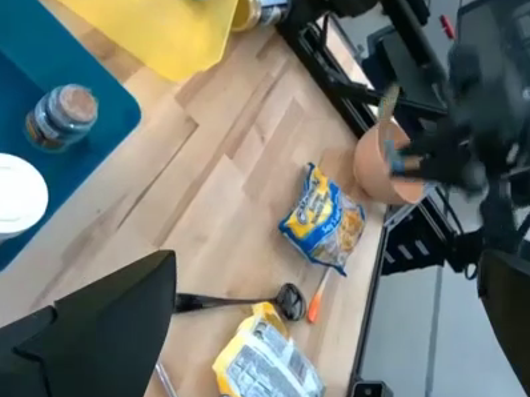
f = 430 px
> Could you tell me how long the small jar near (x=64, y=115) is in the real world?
About 5.9 cm.
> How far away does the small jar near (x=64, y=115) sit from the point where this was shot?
About 32.2 cm.
